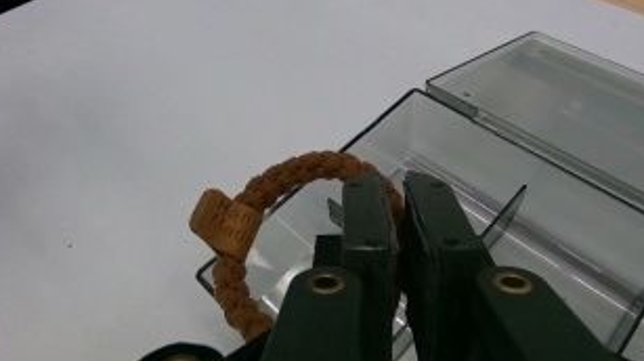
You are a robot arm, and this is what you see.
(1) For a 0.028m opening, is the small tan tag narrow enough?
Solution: yep
